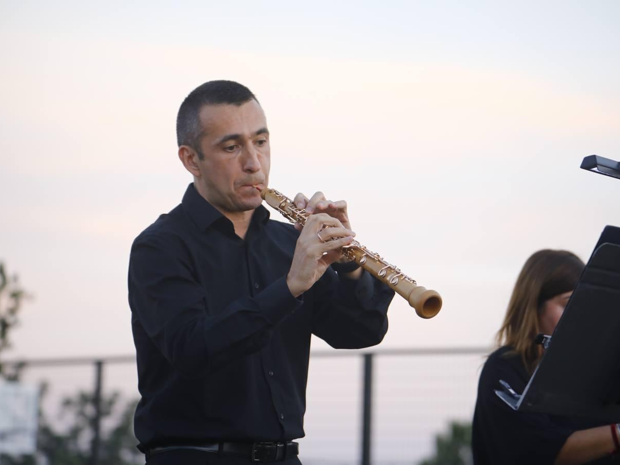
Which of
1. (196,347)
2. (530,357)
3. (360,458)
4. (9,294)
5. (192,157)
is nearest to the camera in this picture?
(196,347)

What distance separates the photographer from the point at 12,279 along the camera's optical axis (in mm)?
15670

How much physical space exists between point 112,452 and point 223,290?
904cm

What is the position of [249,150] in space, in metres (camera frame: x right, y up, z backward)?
(-0.22, 0.29, -6.56)

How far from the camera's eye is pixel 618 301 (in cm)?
574

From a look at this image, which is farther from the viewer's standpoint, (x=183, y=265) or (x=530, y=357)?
(x=530, y=357)

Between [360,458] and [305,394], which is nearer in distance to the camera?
[305,394]

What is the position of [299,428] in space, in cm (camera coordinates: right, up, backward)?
(-4, -68, -640)

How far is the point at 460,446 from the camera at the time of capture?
12693 mm

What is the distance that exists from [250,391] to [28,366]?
1013cm

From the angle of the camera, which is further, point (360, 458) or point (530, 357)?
point (360, 458)

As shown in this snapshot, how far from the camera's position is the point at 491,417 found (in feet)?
25.4

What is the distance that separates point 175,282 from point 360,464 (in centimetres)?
672

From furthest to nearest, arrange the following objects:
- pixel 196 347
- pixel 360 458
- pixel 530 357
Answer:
pixel 360 458
pixel 530 357
pixel 196 347

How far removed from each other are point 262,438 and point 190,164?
120 centimetres

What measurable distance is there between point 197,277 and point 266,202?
62 centimetres

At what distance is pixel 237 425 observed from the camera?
6.09 metres

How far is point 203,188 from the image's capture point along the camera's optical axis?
6.81 m

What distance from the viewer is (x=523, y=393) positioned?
589 centimetres

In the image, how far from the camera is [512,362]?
8076 mm

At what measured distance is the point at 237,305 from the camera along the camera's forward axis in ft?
19.3

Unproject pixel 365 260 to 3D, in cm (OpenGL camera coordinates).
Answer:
(20, -10, -654)

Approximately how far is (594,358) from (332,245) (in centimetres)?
92
